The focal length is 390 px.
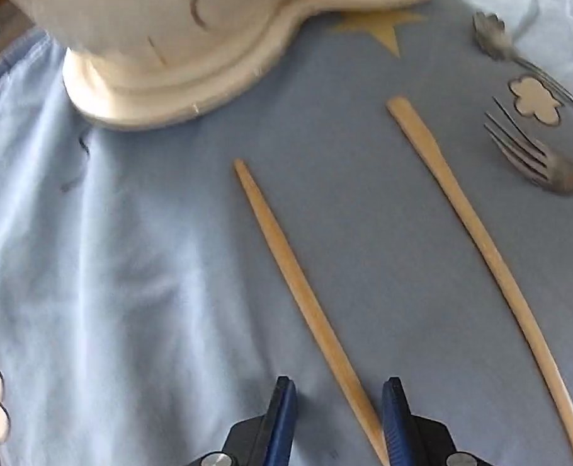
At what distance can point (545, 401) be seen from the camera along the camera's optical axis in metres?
0.113

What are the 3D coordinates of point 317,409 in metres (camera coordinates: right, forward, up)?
(0.009, 0.117, -0.057)

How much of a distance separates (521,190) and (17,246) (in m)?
0.207

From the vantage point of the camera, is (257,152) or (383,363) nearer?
(383,363)

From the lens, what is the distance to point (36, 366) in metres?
0.123

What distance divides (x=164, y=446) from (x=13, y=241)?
10.2 centimetres

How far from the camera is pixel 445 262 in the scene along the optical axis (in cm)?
13.1

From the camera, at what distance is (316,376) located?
12.0cm

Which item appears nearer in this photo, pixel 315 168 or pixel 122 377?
pixel 122 377

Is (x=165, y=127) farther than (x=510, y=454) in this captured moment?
Yes

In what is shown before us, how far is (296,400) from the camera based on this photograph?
115 millimetres

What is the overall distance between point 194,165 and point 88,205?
0.043 metres

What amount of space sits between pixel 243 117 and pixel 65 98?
0.087 m

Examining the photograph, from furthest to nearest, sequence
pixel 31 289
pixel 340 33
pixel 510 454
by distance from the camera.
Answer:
pixel 340 33 > pixel 31 289 > pixel 510 454

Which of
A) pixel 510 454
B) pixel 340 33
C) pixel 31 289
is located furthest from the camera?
pixel 340 33

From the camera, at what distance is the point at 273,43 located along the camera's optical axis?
0.138 metres

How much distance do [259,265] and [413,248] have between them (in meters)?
0.054

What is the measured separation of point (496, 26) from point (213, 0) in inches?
5.99

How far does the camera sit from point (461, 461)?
66mm

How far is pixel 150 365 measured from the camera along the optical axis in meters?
0.120

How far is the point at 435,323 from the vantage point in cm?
12.4

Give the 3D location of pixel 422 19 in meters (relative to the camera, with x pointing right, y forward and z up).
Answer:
(0.064, 0.168, 0.112)

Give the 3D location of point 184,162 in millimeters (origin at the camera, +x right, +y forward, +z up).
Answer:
(-38, 142, 27)
